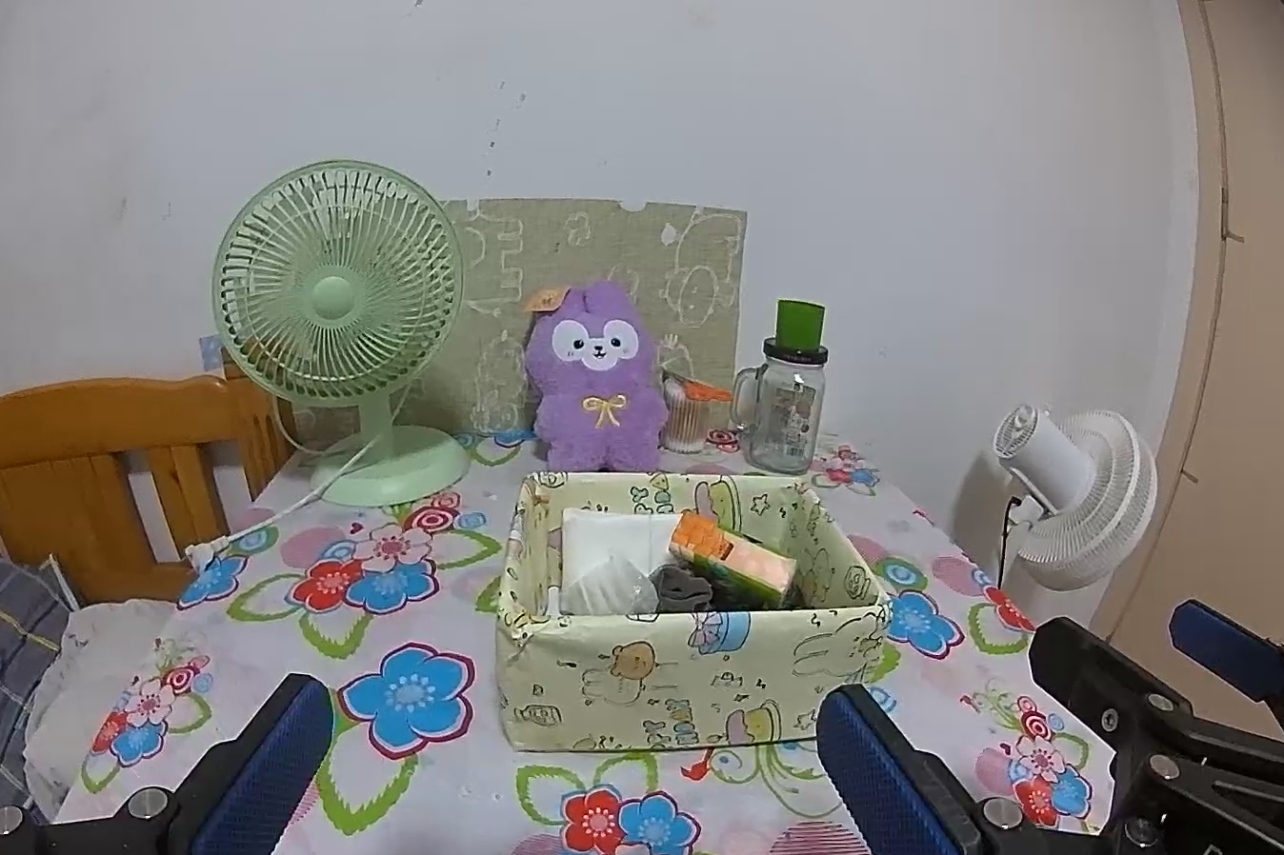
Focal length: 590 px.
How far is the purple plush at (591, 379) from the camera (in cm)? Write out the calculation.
Physical span ≈ 13.7 cm
Edges: (533, 387), (659, 371)
Span in pixels = √((659 - 533)² + (387 - 371)²) = 127 px
Depth = focal length · physical span / span in pixels = 590 · 13.7 / 127 = 63.6 cm
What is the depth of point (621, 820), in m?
0.270
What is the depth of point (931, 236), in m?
0.636
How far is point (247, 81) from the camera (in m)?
0.478
